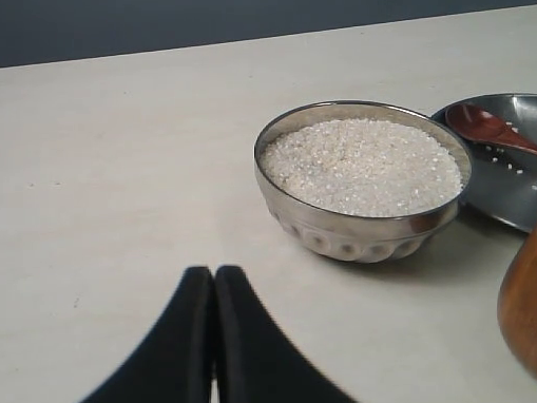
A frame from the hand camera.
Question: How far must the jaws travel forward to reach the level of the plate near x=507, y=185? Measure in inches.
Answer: 10.5 in

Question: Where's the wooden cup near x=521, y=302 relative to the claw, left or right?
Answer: right

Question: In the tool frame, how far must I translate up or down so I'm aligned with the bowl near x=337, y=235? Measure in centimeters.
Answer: 6.7 cm down

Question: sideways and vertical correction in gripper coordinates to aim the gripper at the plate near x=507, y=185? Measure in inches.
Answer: 8.9 in right; 3.2 in down

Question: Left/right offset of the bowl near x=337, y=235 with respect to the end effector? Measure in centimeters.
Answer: 7.2 cm right

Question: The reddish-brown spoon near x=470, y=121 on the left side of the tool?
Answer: no

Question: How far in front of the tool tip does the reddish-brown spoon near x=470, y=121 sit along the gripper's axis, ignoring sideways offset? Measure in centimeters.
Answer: 33.4 cm

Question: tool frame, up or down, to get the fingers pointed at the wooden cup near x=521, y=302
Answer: down

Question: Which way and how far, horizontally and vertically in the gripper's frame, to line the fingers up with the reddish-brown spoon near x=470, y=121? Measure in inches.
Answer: 8.8 in right; 2.0 in down

